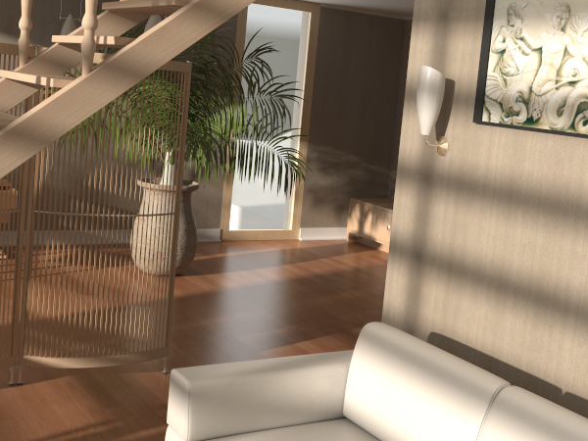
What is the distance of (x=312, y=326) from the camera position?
19.1 ft

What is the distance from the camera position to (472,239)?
11.0 ft

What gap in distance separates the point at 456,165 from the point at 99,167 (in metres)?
4.98

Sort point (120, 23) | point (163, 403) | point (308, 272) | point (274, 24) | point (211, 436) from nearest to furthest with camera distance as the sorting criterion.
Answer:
point (211, 436) < point (120, 23) < point (163, 403) < point (308, 272) < point (274, 24)

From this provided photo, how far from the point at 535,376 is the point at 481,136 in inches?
36.2

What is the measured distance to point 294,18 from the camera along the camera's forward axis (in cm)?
850

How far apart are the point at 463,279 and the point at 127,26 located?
192cm

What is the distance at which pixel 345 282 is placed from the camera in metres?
7.19

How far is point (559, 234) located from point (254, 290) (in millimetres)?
3930

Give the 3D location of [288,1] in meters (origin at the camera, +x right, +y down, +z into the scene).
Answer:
(-0.05, -2.14, 8.42)

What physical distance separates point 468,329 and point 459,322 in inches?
2.4

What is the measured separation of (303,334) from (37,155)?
2159 mm

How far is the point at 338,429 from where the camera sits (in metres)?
3.11

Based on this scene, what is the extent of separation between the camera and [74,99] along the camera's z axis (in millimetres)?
3035

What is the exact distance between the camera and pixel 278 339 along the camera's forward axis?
5.47 metres

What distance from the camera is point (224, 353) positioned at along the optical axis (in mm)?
5127

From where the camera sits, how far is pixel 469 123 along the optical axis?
11.0 feet

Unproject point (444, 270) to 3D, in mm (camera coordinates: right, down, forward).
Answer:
(610, 205, 3502)

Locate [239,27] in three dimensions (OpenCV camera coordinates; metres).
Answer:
(-0.52, -1.83, 8.21)

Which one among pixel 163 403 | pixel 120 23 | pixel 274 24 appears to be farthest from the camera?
pixel 274 24

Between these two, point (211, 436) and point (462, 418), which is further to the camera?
point (211, 436)

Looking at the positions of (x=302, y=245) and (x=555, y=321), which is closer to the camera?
(x=555, y=321)

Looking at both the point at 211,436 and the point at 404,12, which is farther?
the point at 404,12
